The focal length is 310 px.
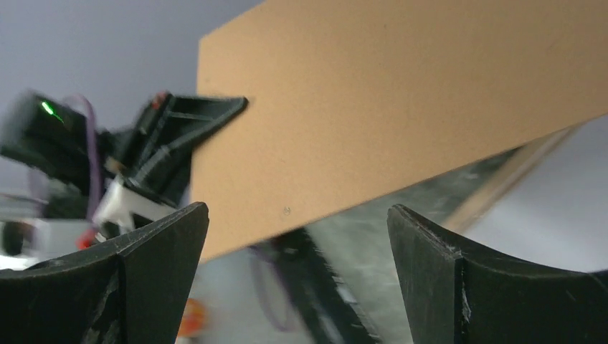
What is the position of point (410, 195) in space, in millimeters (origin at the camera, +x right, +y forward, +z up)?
(143, 440, -35)

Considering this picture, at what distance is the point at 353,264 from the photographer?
19.25 inches

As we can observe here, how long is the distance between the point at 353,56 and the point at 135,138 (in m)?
0.21

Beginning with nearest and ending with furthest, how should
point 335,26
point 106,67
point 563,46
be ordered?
point 563,46 < point 335,26 < point 106,67

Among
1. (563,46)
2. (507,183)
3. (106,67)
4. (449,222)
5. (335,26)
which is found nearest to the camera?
(563,46)

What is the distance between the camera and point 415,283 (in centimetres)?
11.1

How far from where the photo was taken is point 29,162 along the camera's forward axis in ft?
0.97

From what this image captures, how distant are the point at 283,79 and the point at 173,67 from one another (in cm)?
47.2

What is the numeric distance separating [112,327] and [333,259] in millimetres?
466

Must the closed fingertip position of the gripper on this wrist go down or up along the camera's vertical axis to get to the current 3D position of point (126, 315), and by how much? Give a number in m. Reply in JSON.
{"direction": "down", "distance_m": 0.021}

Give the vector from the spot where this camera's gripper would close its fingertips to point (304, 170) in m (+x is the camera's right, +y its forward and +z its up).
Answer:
(0.002, 0.084, 0.018)

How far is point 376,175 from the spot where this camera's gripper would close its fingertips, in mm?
78

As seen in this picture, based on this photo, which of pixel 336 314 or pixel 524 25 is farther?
pixel 336 314

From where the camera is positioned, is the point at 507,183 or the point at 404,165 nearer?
the point at 404,165

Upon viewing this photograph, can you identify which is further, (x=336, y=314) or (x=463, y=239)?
(x=336, y=314)

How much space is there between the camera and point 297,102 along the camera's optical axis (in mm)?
267

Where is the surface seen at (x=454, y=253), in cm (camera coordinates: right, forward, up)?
(3.9, 8.4, -2.3)

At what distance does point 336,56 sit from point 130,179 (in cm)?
21.2

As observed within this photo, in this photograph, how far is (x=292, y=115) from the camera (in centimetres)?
26.3

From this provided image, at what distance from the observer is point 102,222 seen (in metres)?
0.27

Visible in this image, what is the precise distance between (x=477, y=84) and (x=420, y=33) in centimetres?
6.8

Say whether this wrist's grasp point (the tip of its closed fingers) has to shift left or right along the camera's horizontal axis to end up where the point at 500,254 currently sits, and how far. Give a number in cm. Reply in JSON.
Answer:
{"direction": "right", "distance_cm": 5.8}

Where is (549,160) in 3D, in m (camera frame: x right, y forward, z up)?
(0.257, 0.330, 0.010)

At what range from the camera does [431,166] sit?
193mm

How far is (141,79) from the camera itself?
25.20 inches

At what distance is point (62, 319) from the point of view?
6.2cm

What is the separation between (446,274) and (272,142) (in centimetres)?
19.2
